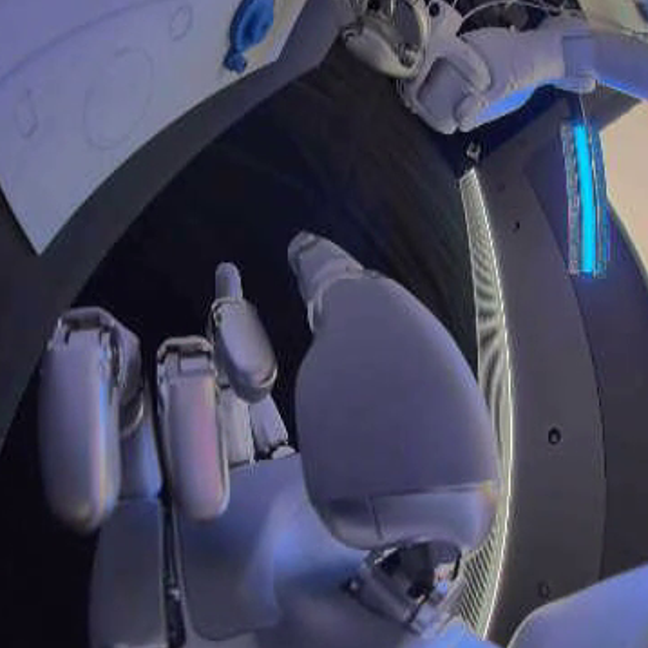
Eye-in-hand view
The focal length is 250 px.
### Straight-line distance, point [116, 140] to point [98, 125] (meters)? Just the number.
0.028

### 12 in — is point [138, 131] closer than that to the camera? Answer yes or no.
Yes.

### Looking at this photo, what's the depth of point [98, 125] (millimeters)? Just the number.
94

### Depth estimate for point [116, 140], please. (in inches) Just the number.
4.7

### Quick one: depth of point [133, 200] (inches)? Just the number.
7.9

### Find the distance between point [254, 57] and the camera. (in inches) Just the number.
9.2

